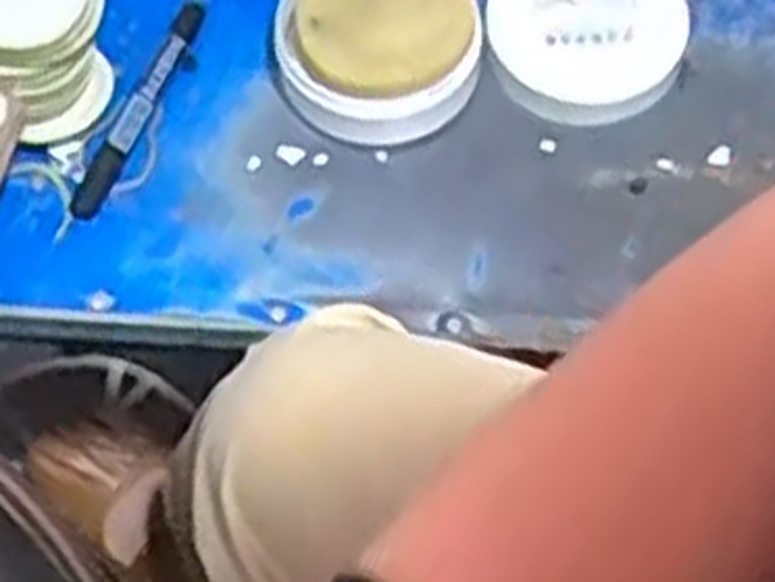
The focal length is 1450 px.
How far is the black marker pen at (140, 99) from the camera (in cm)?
75.4
